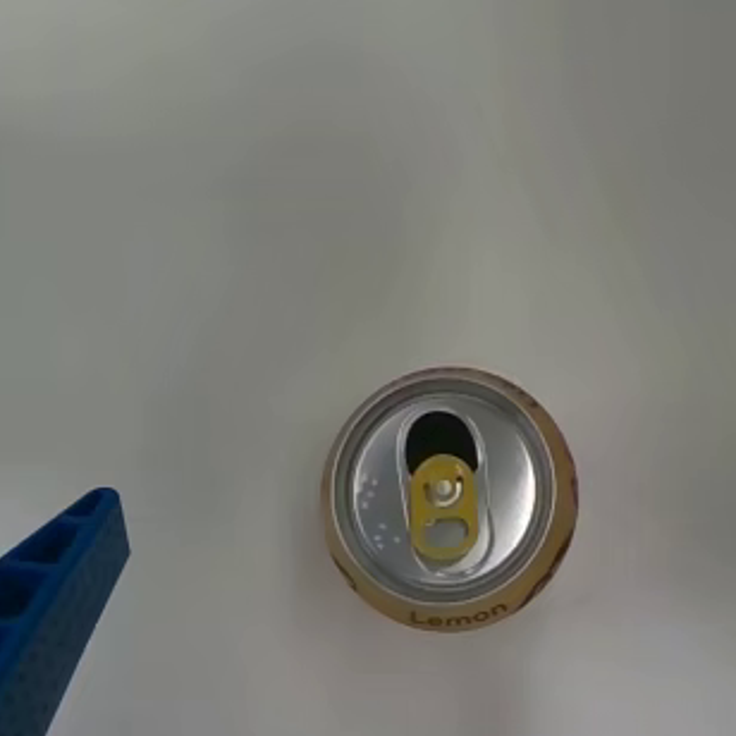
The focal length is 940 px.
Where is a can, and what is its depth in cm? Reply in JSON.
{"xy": [431, 498], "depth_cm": 22.5}
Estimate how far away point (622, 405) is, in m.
0.356
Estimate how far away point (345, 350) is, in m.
0.368
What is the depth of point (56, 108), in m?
0.413
